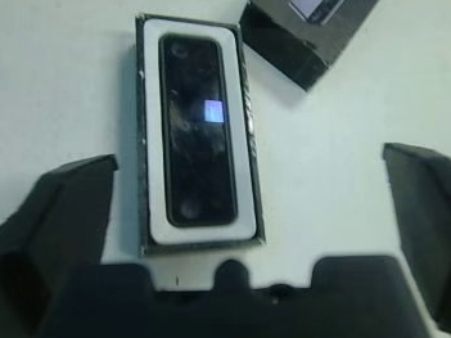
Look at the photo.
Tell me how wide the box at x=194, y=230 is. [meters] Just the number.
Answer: 0.045
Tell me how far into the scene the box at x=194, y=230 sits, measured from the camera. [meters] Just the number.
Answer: 0.144
